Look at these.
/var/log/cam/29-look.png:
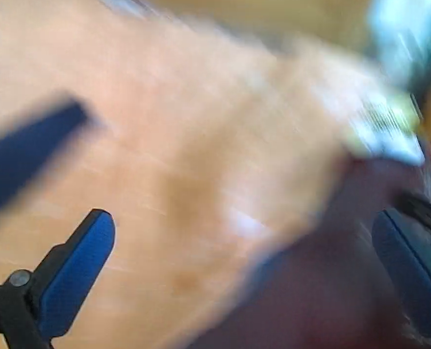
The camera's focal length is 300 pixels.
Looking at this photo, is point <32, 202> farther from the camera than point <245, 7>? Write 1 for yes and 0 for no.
0
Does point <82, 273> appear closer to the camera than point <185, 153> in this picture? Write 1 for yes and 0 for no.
1
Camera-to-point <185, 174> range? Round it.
Around 16 in.
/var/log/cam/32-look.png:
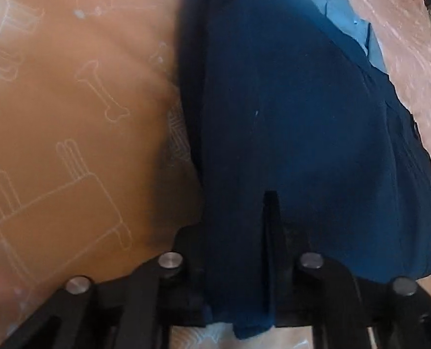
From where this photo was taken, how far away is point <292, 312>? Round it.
Around 3 in.
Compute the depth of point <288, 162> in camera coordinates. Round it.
Around 6 in.
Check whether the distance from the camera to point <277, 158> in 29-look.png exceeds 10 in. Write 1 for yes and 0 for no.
1
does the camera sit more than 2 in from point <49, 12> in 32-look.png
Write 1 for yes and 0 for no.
1
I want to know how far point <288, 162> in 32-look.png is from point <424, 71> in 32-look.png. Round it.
Around 33 in.
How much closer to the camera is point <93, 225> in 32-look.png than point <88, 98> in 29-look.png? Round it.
15 in.
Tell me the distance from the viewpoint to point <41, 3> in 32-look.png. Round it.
Around 3 in.
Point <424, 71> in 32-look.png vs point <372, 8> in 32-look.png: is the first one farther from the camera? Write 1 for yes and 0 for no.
1
